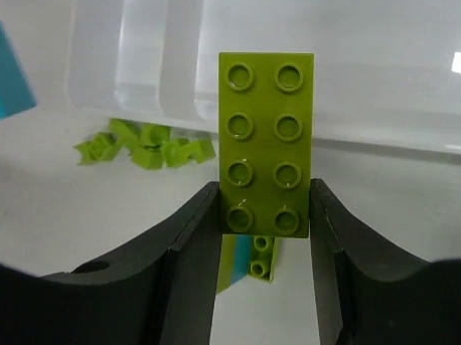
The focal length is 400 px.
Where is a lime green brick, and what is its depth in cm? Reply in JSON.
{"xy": [266, 125], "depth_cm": 13.2}
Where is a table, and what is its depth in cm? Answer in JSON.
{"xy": [37, 195], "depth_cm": 33.9}
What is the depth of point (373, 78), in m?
0.222
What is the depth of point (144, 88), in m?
0.289
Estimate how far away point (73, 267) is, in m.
0.322
